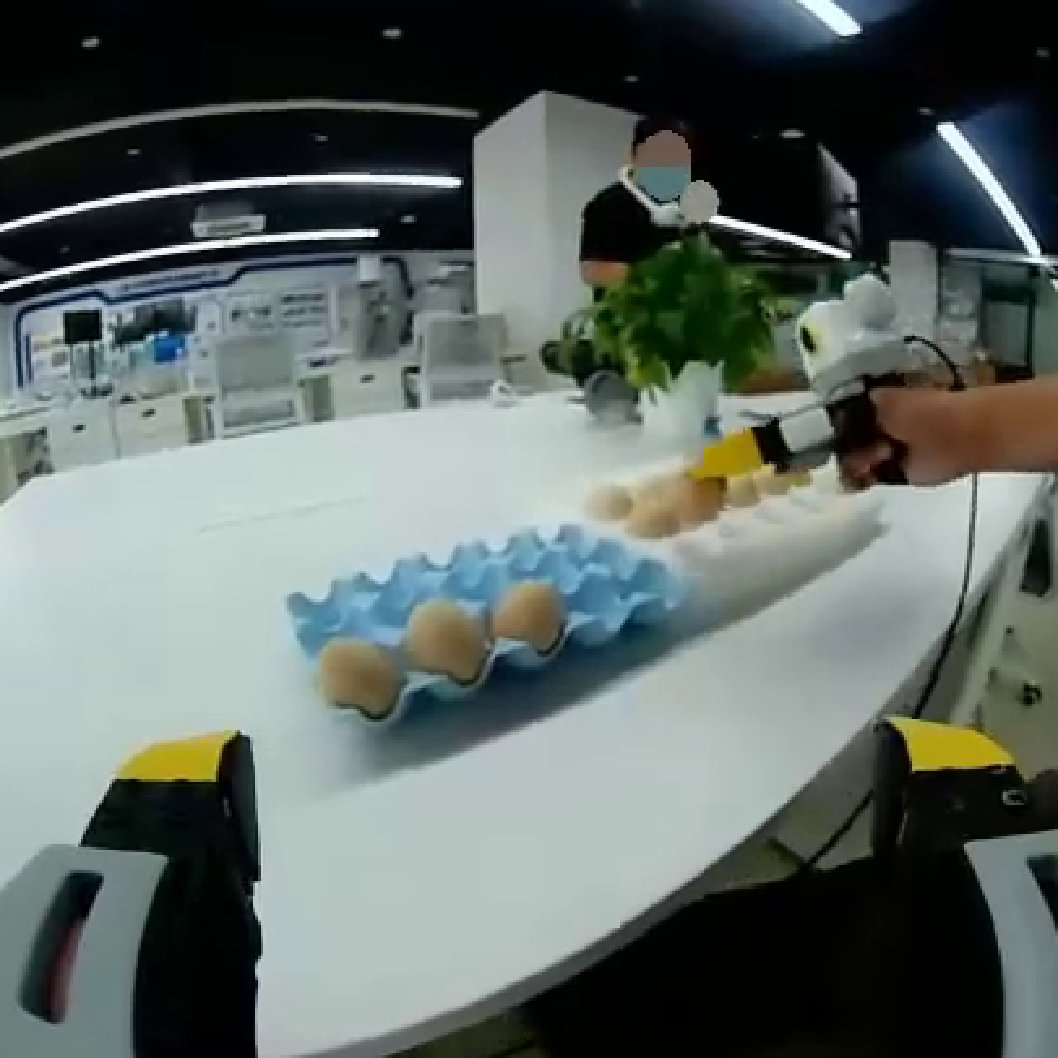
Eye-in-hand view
Prompt: To pick up the potted plant located at x=684, y=324, how wide is it across? Measure in m. No need to be exact. Tell me briefly.
Response: 0.25 m, roughly.

